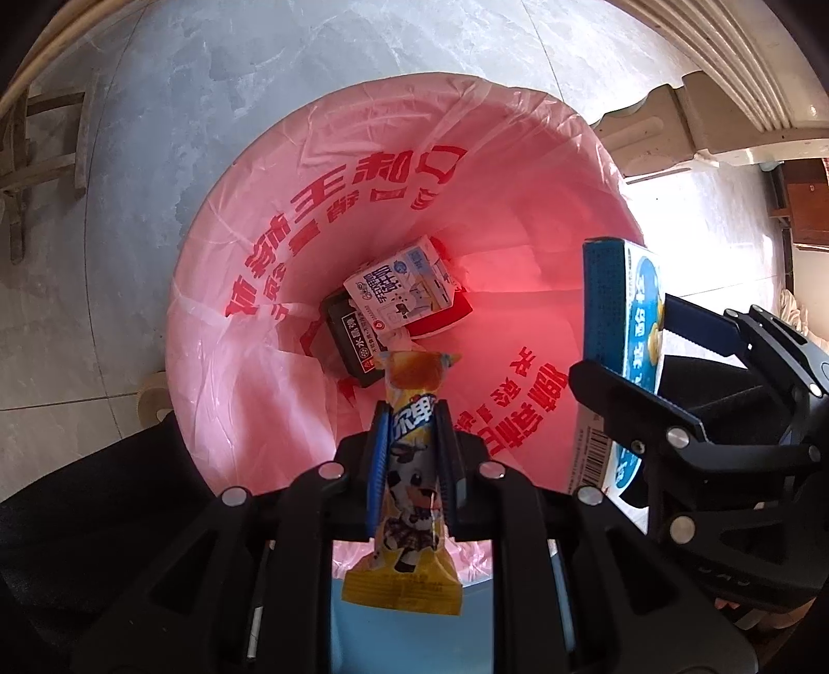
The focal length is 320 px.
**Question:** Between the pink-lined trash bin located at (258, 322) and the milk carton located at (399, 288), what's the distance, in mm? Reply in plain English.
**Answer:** The 3D distance between the pink-lined trash bin located at (258, 322) and the milk carton located at (399, 288) comes to 152 mm.

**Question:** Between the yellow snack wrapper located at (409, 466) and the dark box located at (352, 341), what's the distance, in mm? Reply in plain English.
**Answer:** The 3D distance between the yellow snack wrapper located at (409, 466) and the dark box located at (352, 341) comes to 254 mm.

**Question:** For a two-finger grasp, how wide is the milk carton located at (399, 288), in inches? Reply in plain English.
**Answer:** The span of the milk carton located at (399, 288) from edge to edge is 3.6 in.

